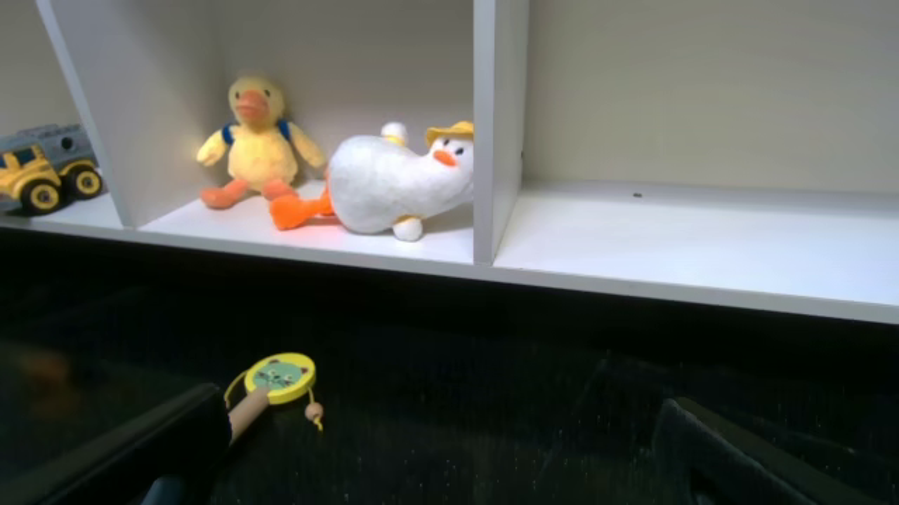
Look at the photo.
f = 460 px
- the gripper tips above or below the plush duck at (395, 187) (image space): below
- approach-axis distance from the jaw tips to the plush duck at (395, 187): 24.9 centimeters
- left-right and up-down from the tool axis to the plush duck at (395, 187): 4.3 centimeters to the left, 4.2 centimeters down
